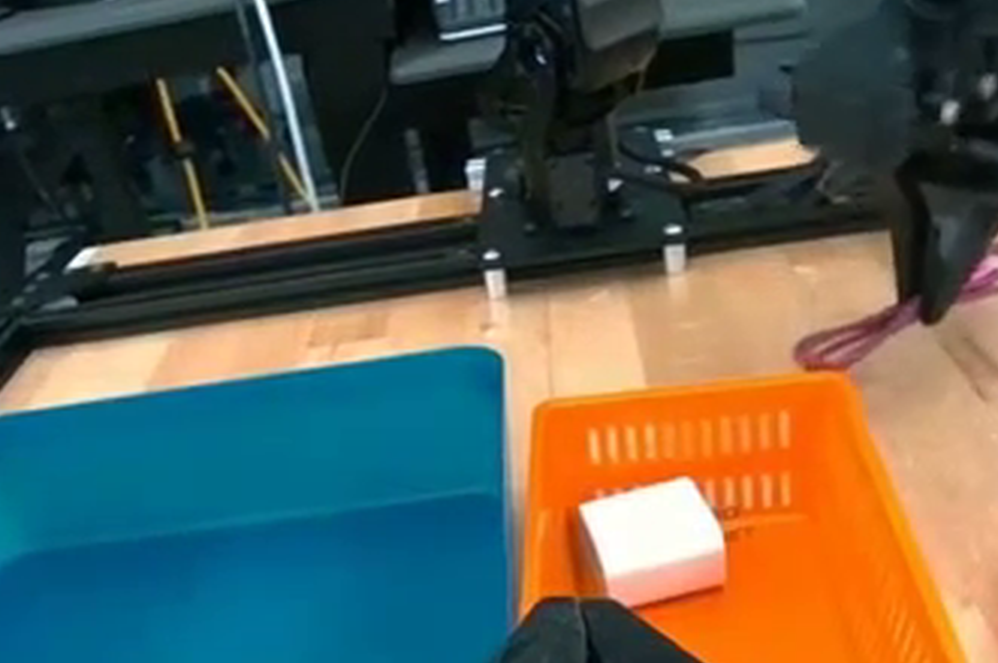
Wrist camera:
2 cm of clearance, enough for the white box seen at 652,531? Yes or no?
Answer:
No
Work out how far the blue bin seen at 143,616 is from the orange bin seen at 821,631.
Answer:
25.9 cm
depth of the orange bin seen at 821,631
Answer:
32.4 cm
